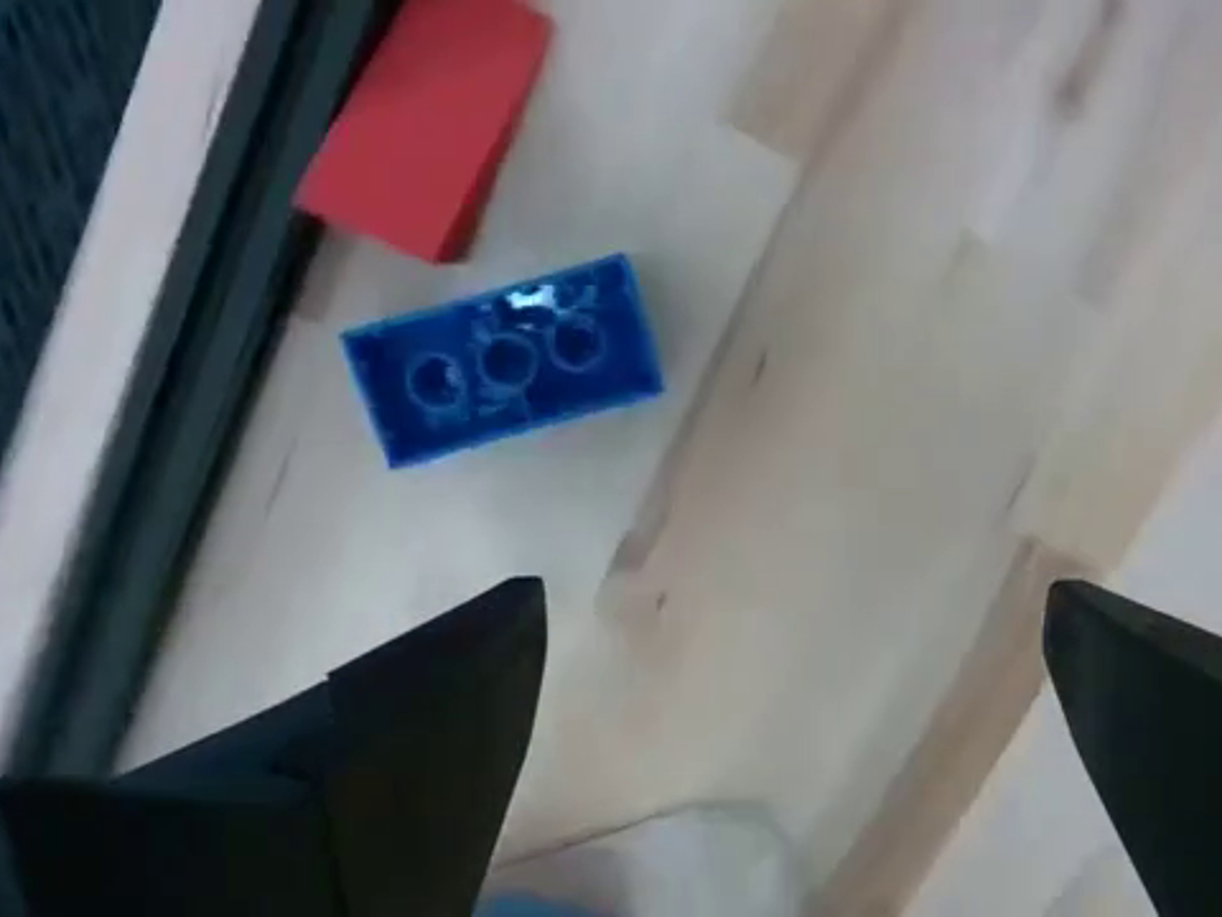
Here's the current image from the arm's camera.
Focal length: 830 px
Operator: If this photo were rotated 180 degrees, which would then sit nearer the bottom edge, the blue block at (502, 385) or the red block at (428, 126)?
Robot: the red block
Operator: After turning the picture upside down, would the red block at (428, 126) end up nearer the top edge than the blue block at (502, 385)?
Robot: no
